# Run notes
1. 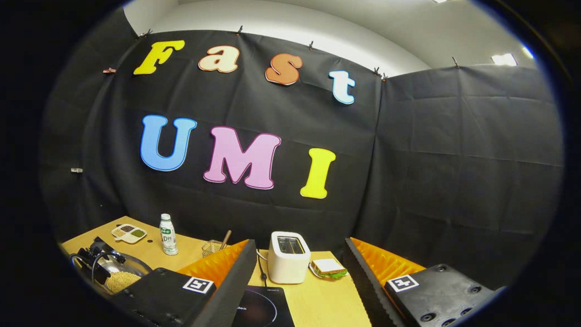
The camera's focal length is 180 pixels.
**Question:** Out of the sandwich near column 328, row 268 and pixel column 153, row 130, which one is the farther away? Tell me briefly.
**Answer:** Pixel column 153, row 130.

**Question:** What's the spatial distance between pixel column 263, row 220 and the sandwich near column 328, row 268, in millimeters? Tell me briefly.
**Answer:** About 490 mm apart.

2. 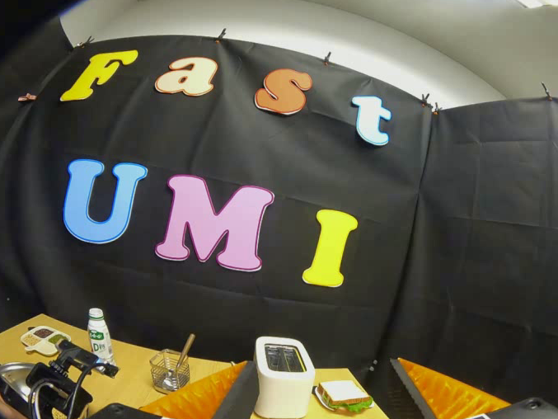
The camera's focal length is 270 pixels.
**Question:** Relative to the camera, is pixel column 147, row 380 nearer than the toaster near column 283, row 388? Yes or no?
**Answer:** no

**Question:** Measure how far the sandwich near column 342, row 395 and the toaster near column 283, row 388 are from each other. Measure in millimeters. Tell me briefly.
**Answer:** It comes to 172 mm.

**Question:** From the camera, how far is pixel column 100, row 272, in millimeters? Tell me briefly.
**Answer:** Roughly 768 mm.

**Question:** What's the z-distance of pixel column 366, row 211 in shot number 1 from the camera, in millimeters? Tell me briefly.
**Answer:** Roughly 1049 mm.

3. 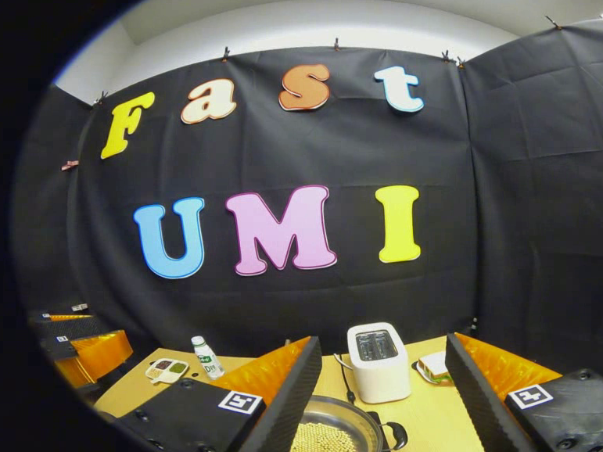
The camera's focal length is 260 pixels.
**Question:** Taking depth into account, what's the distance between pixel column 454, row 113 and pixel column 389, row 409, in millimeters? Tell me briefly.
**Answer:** About 1311 mm apart.

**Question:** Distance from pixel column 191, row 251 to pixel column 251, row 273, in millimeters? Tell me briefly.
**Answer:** About 256 mm apart.

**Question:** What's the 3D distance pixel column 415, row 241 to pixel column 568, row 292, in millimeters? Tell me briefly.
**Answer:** It's about 628 mm.

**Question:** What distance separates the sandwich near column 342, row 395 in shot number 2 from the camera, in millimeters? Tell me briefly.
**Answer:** The sandwich near column 342, row 395 in shot number 2 sits about 453 mm away.

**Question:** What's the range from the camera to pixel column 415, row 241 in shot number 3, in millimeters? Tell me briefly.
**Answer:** 882 mm or so.

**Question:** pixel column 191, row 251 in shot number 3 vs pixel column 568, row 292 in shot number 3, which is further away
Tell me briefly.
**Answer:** The farther one is pixel column 191, row 251 in shot number 3.

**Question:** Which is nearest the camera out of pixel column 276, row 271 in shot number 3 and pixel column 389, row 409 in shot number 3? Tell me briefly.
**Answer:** Pixel column 389, row 409 in shot number 3, it seems.

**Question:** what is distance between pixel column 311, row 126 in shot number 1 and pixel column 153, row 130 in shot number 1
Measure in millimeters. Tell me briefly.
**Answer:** They're about 914 mm apart.

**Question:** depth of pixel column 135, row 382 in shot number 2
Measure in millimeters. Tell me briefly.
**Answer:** Around 469 mm.

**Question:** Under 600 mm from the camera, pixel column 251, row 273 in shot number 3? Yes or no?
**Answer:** no

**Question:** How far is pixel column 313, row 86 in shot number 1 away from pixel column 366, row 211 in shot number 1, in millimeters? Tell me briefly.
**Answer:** Somewhere around 979 mm.

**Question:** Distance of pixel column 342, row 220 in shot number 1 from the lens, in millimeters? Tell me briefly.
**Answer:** Maybe 1073 mm.

